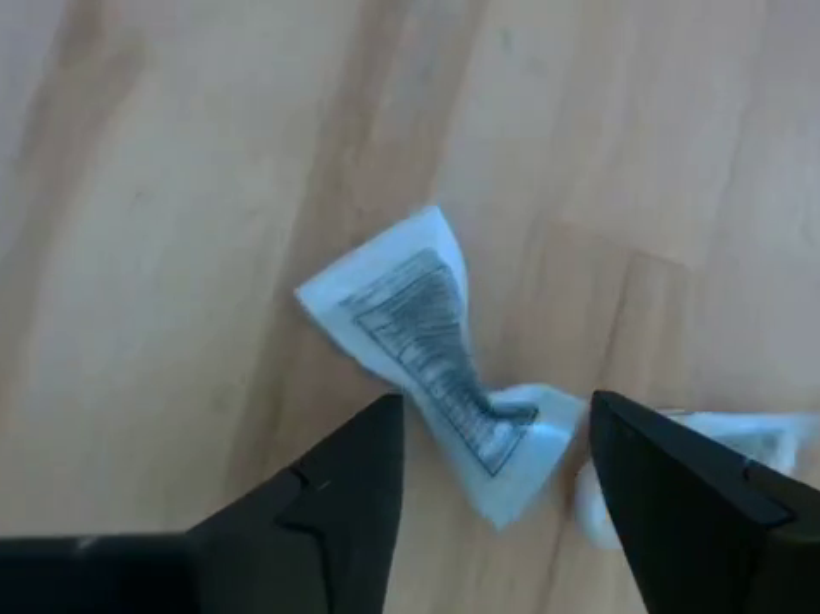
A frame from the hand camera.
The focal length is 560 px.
[request] Work out how much the end effector should move sideways and vertically to point at the white packet near (386,300).
[reply] 2.1cm to the left and 2.1cm up
[request] What's the approach-axis offset to the white packet near (386,300) from the fingertips?
[reply] about 0.7cm
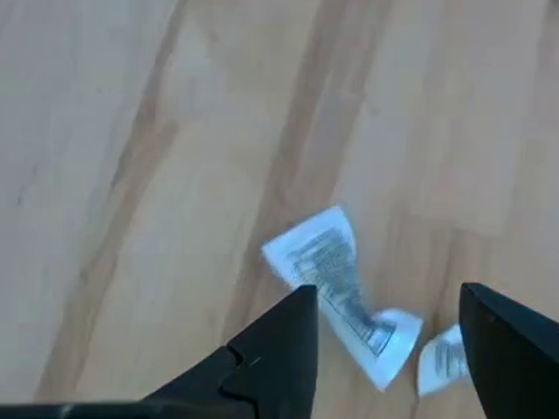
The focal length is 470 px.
[request] What's the approach-axis offset to the white packet near (308,254) from the fingertips?
[reply] about 4.9cm
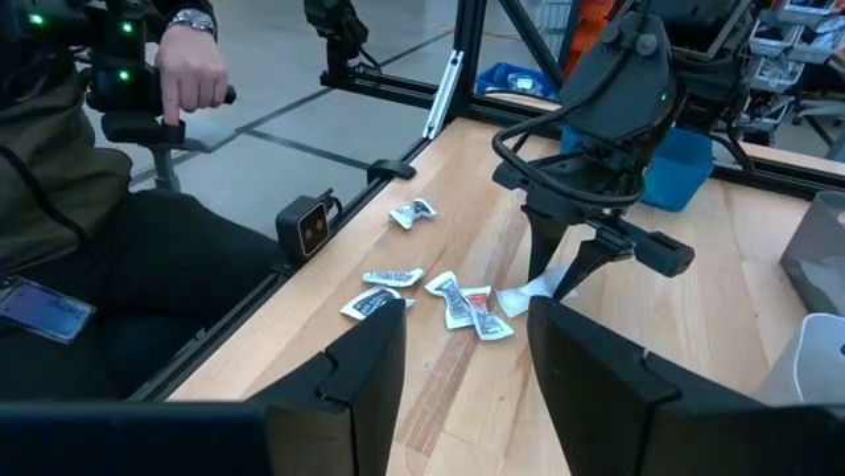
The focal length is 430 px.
[request] What's the approach-axis offset to the white packet near (494,329) from the fingertips?
[reply] about 22.4cm
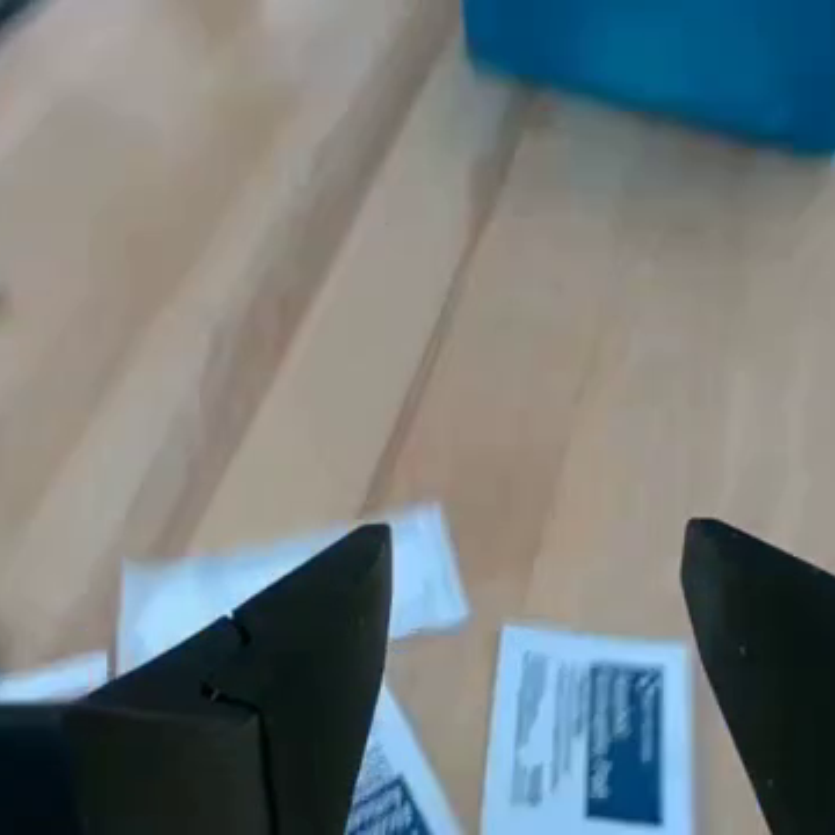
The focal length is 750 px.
[request] What's the approach-axis offset to the blue-printed alcohol pad packet near (590,706) from the fingertips?
[reply] about 5.8cm
